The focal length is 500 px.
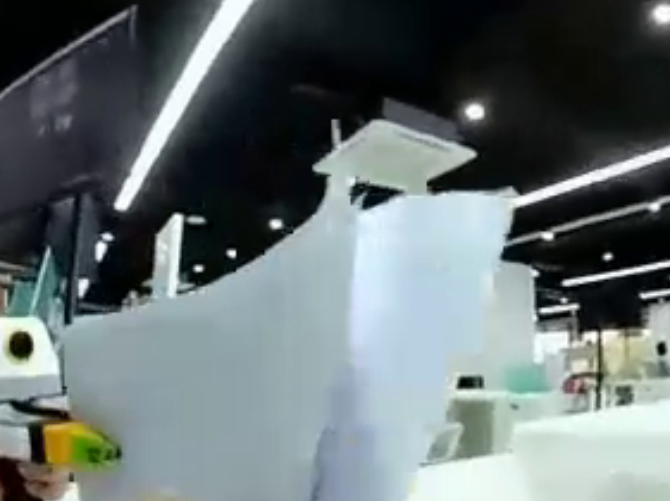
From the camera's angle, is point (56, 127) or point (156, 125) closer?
point (56, 127)

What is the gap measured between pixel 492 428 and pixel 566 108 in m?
2.485

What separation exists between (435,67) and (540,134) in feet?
4.174

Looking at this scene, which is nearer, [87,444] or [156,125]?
[87,444]

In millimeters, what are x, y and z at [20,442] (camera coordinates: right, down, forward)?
(-192, 120, 251)

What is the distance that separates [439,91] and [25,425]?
358.2 cm

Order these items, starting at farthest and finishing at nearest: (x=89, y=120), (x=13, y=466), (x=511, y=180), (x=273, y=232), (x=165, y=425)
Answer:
(x=273, y=232) → (x=511, y=180) → (x=89, y=120) → (x=13, y=466) → (x=165, y=425)

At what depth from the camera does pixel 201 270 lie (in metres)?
5.621

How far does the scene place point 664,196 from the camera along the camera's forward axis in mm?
4565

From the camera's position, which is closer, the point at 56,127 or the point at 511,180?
the point at 56,127

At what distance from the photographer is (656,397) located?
4266mm

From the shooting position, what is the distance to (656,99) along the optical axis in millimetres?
3178

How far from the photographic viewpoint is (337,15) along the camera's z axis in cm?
276.1

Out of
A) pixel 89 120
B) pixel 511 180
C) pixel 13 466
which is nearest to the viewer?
pixel 13 466

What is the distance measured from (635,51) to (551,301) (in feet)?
13.210

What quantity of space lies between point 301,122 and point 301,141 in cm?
30.3

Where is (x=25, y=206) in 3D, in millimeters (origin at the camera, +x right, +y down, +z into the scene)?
(-660, -105, 932)

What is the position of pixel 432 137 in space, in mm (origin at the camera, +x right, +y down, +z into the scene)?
(692, -784, 3398)

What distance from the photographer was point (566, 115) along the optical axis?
3596mm

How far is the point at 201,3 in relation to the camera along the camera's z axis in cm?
263.4

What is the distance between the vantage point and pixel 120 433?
9.69 inches

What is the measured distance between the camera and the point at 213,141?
4144 mm

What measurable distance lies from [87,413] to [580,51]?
3.466 metres
